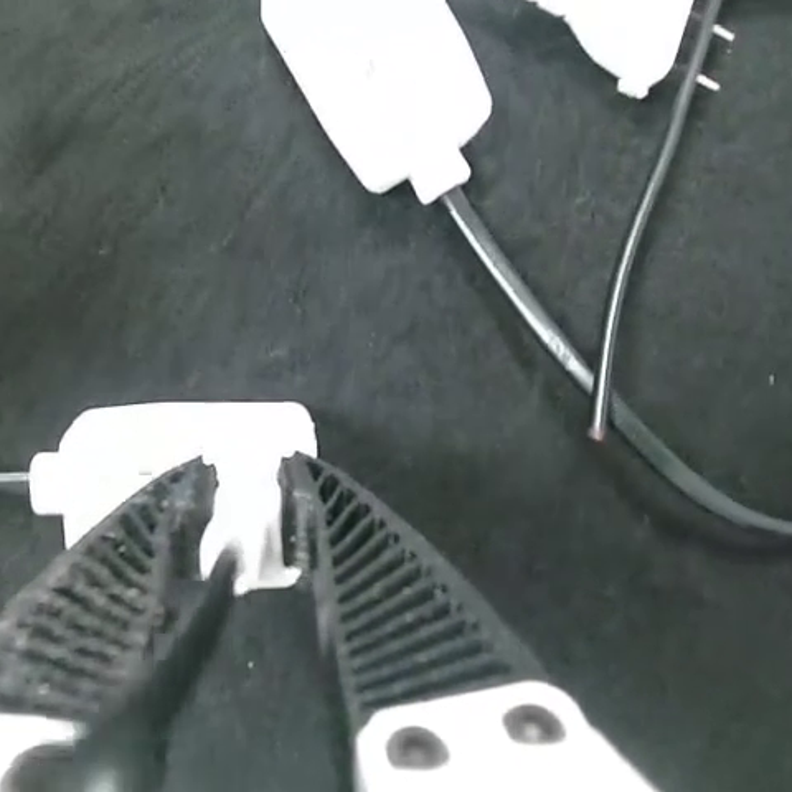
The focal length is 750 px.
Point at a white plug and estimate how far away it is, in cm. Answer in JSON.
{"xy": [385, 70], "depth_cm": 14.9}
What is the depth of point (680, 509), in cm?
16.4
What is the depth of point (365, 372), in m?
0.163
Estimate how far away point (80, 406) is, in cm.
16.2
